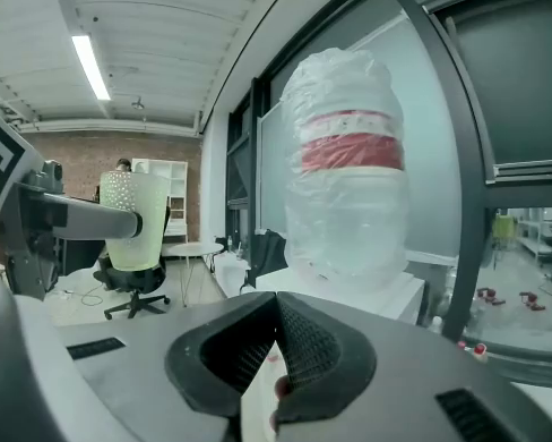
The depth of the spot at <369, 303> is 0.25 m.
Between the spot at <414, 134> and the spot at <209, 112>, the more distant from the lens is the spot at <209, 112>.
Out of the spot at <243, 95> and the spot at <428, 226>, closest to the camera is the spot at <428, 226>.
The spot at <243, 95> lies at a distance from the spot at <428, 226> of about 2.51 m.
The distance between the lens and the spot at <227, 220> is 2.49 m.
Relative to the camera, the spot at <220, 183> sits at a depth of 2.43 m.
